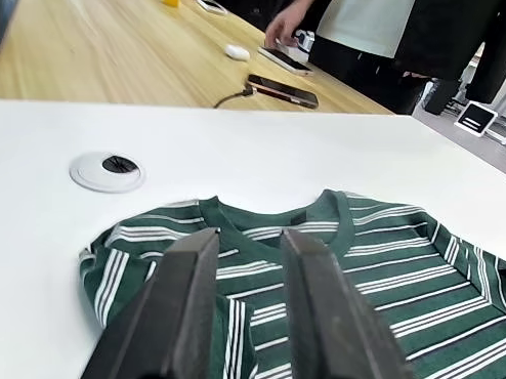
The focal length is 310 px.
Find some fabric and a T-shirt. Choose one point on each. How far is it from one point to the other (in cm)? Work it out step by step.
Fabric: pixel (372, 74), depth ≈ 85.3 cm
T-shirt: pixel (366, 17), depth ≈ 81.6 cm
Offset in the image plane ≈ 13.6 cm
Depth offset = 85.3 − 81.6 = 3.7 cm
Distance = √(offset in the image plane² + depth offset²) = √(13.6² + 3.7²) = 14.1 cm
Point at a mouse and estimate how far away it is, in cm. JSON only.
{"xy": [238, 53], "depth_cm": 70.5}
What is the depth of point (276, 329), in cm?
19.2
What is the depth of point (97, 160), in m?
0.277
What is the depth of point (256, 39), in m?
0.899
